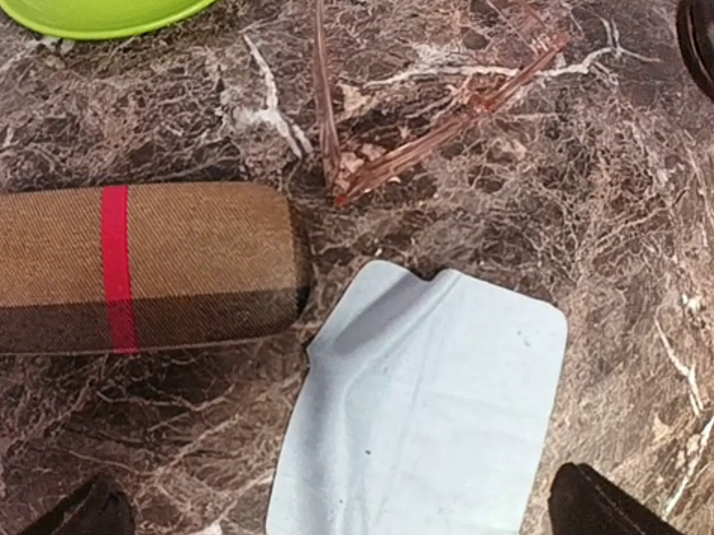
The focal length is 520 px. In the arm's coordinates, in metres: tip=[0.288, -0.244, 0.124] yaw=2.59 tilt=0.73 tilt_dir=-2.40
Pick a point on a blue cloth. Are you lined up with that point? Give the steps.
Blue cloth: at (427, 418)
Spot straight below the gripper: (277, 439)
Gap right in the image ≈ 0.065 m
Gap up in the image ≈ 0.006 m
Image right, in the arm's axes = (cos(yaw), sin(yaw)) = (cos(2.59), sin(2.59)) = (-0.852, 0.524)
Image up, in the arm's axes = (-sin(yaw), cos(yaw)) = (-0.524, -0.852)
Move = gap right · image right + gap up · image up = 0.065 · (-0.852, 0.524) + 0.006 · (-0.524, -0.852) = (-0.059, 0.029) m
Goal = tip + move = (0.288, -0.244) + (-0.059, 0.029) = (0.229, -0.215) m
Distance to move = √((-0.059)² + 0.029²) = 0.066 m
Lined up (within 0.02 m)? 0.066 ≥ 0.02, so no
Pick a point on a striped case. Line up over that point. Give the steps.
Striped case: at (111, 268)
Spot straight below the gripper: (277, 439)
Gap right in the image ≈ -0.062 m
Gap up in the image ≈ 0.061 m
Image right, in the arm's axes = (cos(yaw), sin(yaw)) = (cos(2.59), sin(2.59)) = (-0.852, 0.524)
Image up, in the arm's axes = (-sin(yaw), cos(yaw)) = (-0.524, -0.852)
Move = gap right · image right + gap up · image up = -0.062 · (-0.852, 0.524) + 0.061 · (-0.524, -0.852) = (0.021, -0.084) m
Goal = tip + move = (0.288, -0.244) + (0.021, -0.084) = (0.309, -0.328) m
Distance to move = √(0.021² + (-0.084)²) = 0.087 m
Lined up before moving (within 0.02 m)? 0.087 ≥ 0.02, so no
